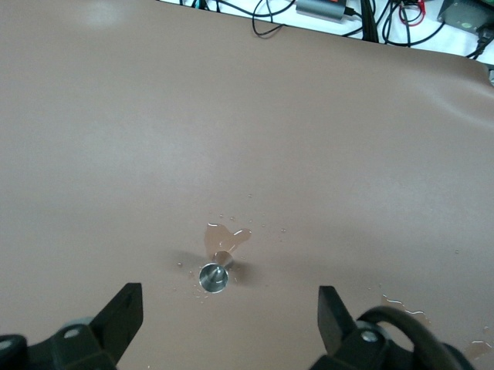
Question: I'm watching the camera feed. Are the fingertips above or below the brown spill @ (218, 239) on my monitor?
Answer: The fingertips appear below the brown spill @ (218, 239) in the picture.

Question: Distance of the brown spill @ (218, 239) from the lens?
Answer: 23.5 inches or so.

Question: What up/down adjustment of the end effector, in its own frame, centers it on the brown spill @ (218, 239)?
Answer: Move the gripper 3.0 inches down.

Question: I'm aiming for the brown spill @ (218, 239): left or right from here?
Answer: Left, as far as I can tell.

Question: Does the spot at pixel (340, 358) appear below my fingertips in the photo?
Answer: Yes.

